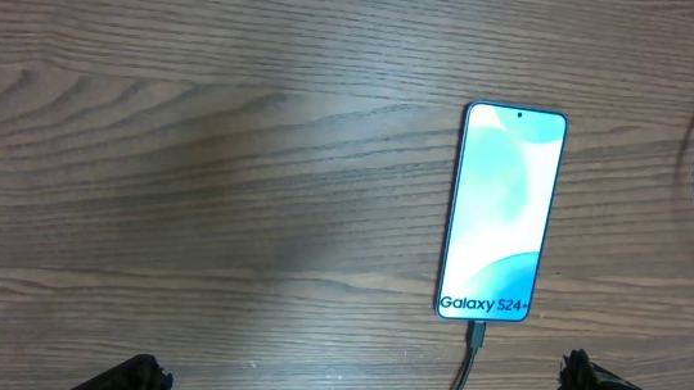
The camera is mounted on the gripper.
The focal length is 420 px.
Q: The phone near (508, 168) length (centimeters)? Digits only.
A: 15.6
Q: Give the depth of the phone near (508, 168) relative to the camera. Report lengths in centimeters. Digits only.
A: 29.3
